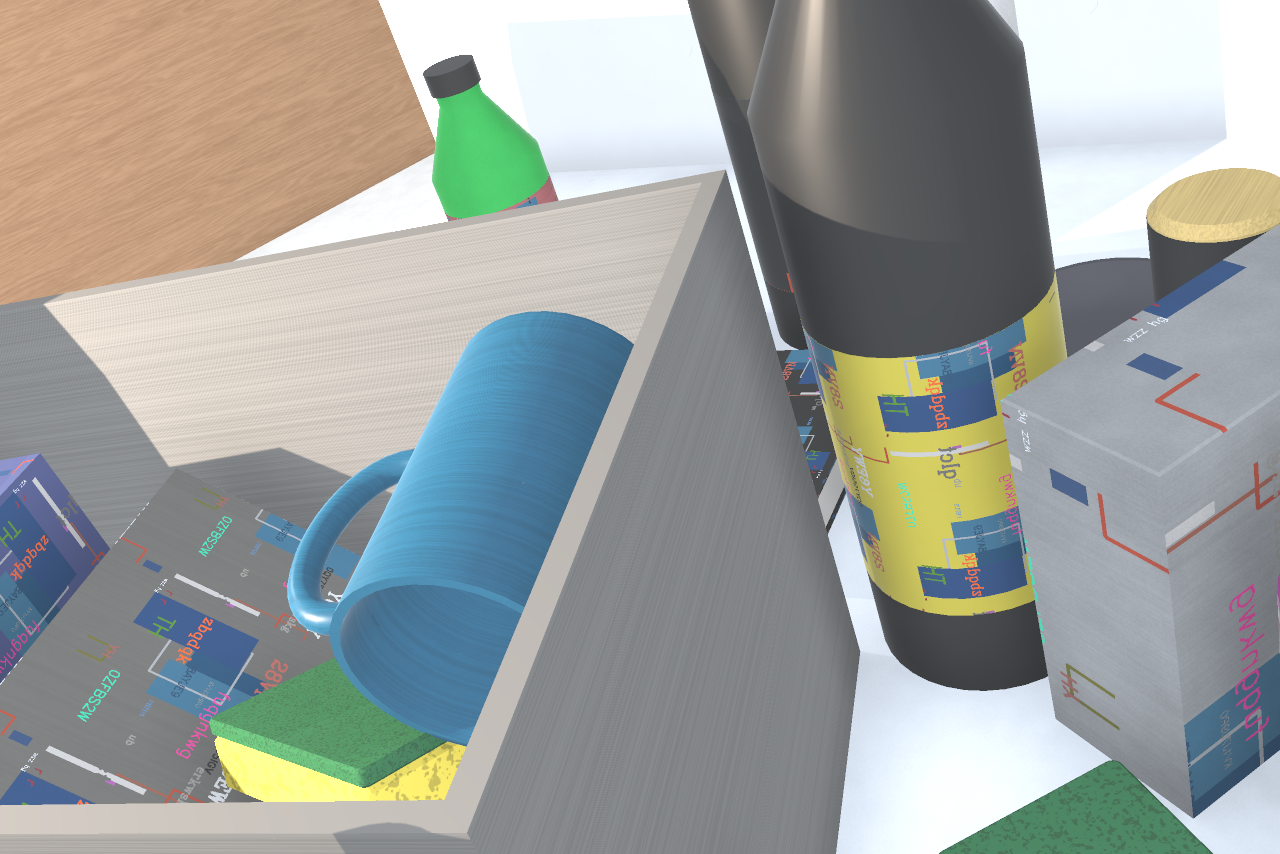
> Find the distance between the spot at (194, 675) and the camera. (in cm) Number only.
45.0
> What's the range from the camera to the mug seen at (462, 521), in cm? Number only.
34.2
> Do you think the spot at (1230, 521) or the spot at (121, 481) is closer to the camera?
spot at (1230, 521)
